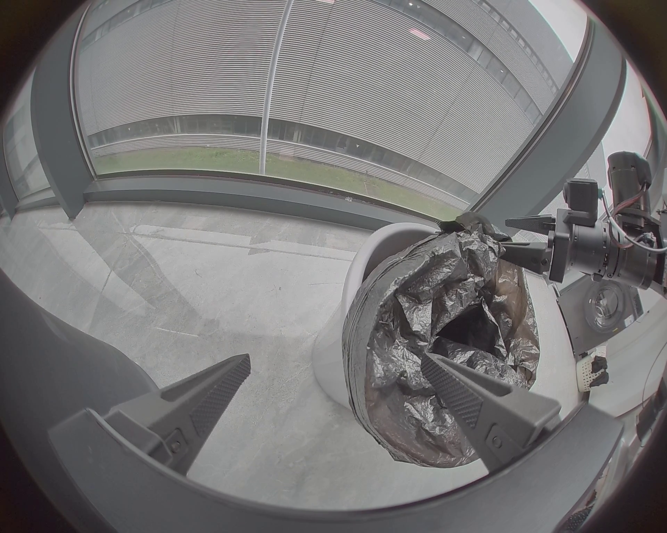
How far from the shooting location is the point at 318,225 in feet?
1.58

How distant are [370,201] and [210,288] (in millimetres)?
492

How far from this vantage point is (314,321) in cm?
34.4

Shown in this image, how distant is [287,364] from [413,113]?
24.12 inches

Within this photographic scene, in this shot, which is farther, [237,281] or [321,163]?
[321,163]

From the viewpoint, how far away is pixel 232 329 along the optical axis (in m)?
0.29

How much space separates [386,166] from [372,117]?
14.3cm

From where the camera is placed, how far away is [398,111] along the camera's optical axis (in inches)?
13.17

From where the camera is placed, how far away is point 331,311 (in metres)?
0.36

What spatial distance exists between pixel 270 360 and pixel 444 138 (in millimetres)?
669

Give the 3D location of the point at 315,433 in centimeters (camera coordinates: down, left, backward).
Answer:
(27.3, 3.1, -23.2)

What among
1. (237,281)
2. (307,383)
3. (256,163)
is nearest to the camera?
(307,383)

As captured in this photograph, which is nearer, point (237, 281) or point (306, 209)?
point (237, 281)

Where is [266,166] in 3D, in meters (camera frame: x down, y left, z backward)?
(-0.280, 0.185, -0.436)

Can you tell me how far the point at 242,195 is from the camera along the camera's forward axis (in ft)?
1.33

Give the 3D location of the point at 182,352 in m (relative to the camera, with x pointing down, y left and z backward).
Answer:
(0.144, 0.261, -0.236)

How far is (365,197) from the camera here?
1.754 feet

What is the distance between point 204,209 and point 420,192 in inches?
25.45

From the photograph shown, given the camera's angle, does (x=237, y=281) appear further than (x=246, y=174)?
No

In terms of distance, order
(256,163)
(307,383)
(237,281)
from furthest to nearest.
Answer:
(256,163), (237,281), (307,383)

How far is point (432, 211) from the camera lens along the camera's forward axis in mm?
596

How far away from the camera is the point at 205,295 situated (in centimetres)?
30.1

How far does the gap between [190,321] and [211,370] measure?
0.944 ft
